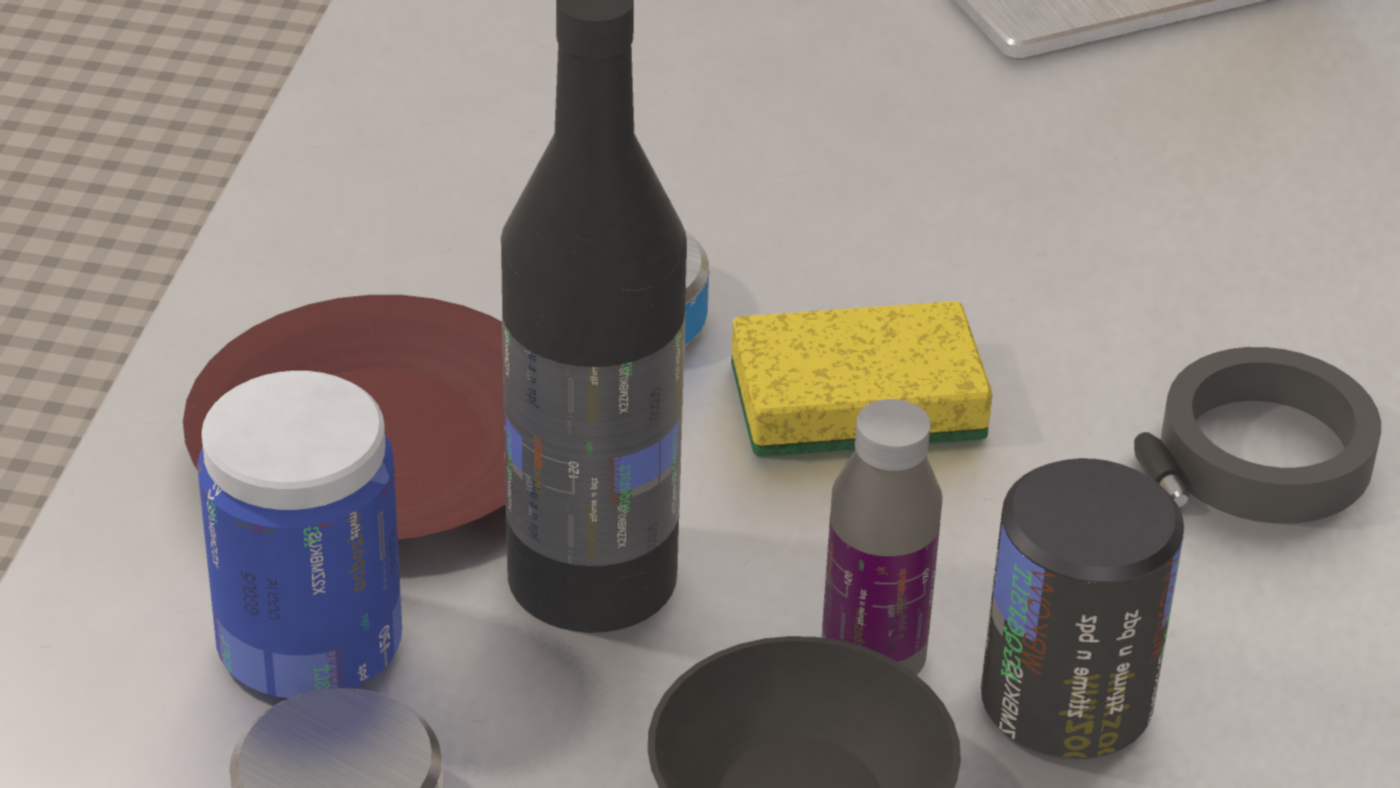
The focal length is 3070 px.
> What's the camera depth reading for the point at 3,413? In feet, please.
9.0
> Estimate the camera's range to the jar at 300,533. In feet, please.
4.1
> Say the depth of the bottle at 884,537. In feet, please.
4.1
